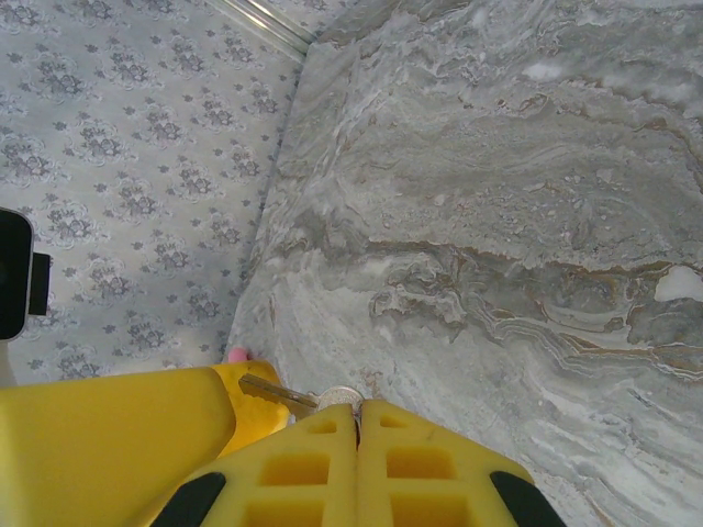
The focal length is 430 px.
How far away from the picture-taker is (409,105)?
1.351 ft

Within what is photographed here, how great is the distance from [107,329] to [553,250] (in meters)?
0.525

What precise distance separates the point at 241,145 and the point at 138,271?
0.241 m

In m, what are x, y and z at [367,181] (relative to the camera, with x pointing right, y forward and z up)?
(0.014, 0.431, 0.081)

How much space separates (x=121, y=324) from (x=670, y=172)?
58.1 centimetres

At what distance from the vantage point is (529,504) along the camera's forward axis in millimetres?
56

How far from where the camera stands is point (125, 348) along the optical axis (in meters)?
0.550

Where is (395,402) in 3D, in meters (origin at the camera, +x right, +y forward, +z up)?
(0.031, 0.313, -0.102)

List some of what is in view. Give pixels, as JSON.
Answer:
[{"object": "small key", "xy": [275, 390]}]

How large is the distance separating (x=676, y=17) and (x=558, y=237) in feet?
0.440

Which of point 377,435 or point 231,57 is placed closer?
point 377,435

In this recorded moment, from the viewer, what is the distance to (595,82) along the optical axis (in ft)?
0.855

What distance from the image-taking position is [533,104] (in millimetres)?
294

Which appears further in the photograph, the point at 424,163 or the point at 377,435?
the point at 424,163

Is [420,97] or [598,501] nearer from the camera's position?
[598,501]

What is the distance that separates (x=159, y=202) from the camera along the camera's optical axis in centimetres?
58.5

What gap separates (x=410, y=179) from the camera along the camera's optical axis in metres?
0.377

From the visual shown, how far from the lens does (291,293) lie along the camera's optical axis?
0.485m
